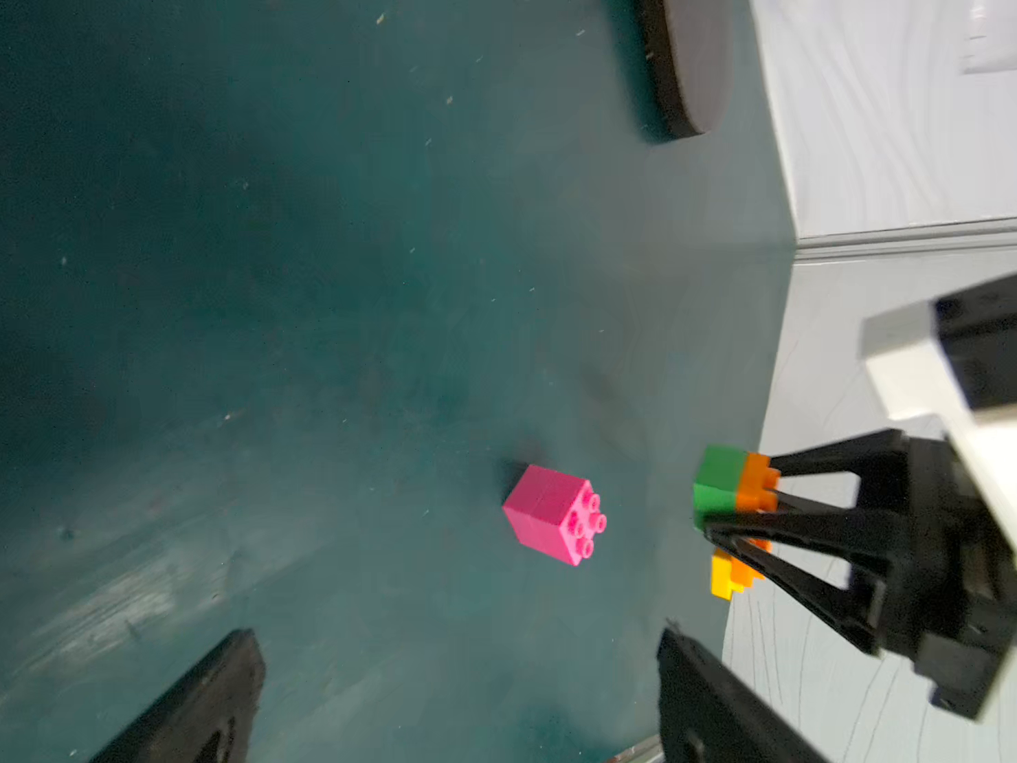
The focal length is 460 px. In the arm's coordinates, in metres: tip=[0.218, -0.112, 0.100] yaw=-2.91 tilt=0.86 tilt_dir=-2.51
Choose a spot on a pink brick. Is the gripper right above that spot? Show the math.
Pink brick: pixel (554, 513)
Where the gripper would land: (270, 526)
Error right in the picture ≈ 0.126 m
Error up in the picture ≈ -0.026 m (measured parallel to the ground, though from here the point appears above the landing spot)
Picture right, in the arm's axes = (cos(yaw), sin(yaw)) = (cos(-2.91), sin(-2.91)) = (-0.973, -0.230)
Picture up, in the arm's axes = (-sin(yaw), cos(yaw)) = (0.230, -0.973)
Move = error right * picture right + error up * picture up = 0.126 * (-0.973, -0.230) + (-0.026) * (0.230, -0.973) = (-0.129, -0.004) m
New position = tip + move = (0.218, -0.112) + (-0.129, -0.004) = (0.089, -0.116) m
Length of the move = sqrt((-0.129)^2 + (-0.004)^2) = 0.129 m
Lined up (within 0.02 m)? 0.129 >= 0.02, so no
